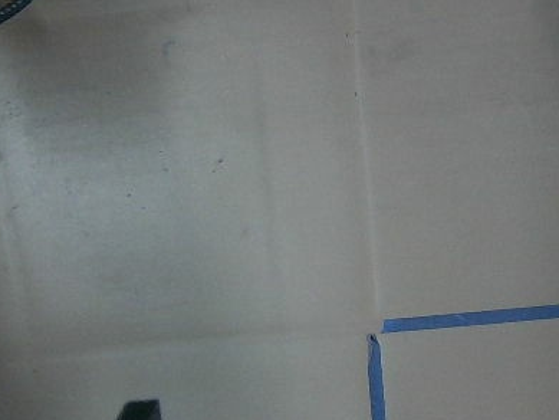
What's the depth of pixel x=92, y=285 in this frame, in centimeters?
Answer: 47.5 centimeters
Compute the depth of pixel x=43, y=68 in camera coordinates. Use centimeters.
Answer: 43.8 centimeters
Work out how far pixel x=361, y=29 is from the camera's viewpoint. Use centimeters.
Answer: 41.9 centimeters
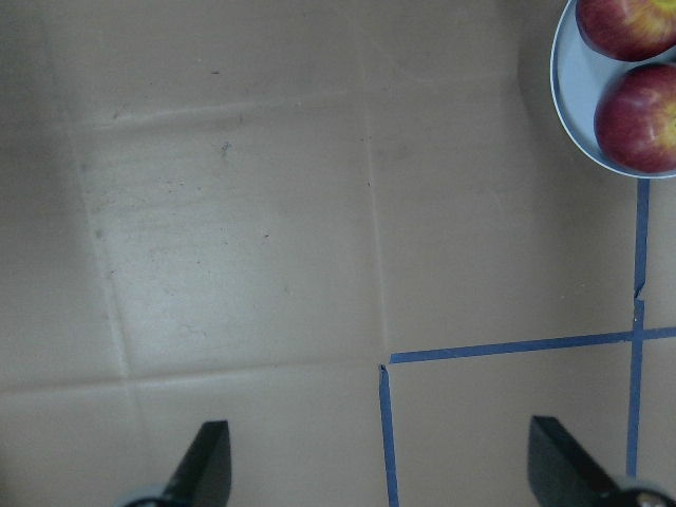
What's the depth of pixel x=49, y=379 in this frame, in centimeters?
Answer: 46.9 centimeters
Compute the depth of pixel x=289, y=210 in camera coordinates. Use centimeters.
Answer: 42.9 centimeters
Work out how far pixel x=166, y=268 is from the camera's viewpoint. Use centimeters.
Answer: 44.2 centimeters
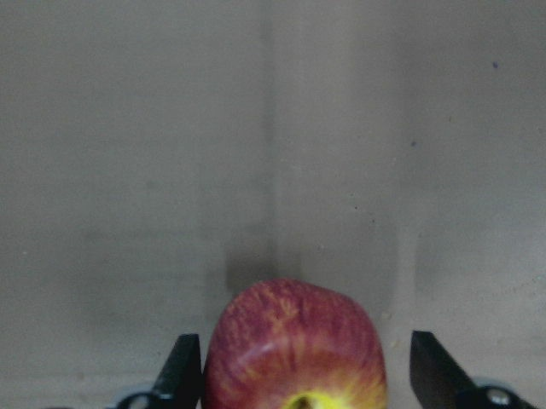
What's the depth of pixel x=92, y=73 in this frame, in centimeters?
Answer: 16.1 centimeters
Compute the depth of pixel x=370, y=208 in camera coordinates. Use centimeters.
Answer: 17.3 centimeters
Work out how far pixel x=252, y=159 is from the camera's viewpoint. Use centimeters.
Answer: 16.8 centimeters
